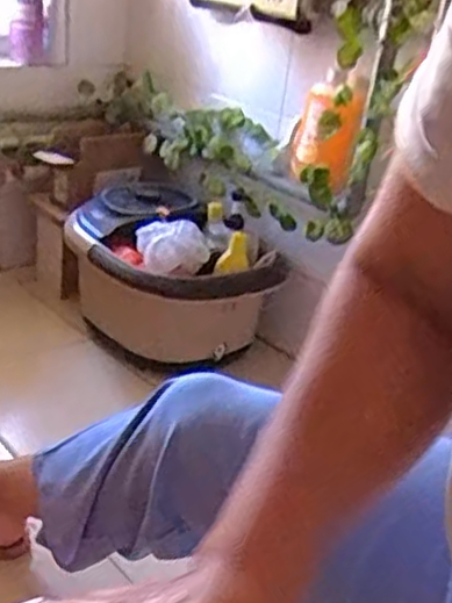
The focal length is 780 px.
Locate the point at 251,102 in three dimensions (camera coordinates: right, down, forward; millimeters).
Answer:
(41, -336, 1427)

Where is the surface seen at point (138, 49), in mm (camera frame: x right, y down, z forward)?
(-175, -488, 1628)

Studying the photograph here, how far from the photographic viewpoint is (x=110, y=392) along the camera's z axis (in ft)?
4.822

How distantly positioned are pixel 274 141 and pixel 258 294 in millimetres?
274

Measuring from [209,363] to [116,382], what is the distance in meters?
0.212

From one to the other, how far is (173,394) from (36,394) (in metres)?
0.779

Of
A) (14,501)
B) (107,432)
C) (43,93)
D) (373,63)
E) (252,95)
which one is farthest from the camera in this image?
(43,93)

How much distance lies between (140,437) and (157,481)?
0.046m

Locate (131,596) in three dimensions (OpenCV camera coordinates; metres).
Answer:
(-0.042, 0.132, 0.336)

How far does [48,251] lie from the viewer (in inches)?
62.44

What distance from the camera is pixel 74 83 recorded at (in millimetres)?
1611

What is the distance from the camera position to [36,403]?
55.28 inches

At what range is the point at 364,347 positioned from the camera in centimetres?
37.8

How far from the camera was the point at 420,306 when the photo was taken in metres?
0.380

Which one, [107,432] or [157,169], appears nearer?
[107,432]

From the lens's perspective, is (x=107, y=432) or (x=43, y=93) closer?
(x=107, y=432)

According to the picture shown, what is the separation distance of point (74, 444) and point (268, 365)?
0.625 meters

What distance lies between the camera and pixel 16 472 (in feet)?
2.905

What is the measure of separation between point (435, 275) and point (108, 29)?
1351mm

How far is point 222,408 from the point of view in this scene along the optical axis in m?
0.651

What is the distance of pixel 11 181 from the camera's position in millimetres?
1588

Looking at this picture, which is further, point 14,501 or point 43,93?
point 43,93

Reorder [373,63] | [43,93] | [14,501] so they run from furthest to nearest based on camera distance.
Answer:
[43,93]
[373,63]
[14,501]
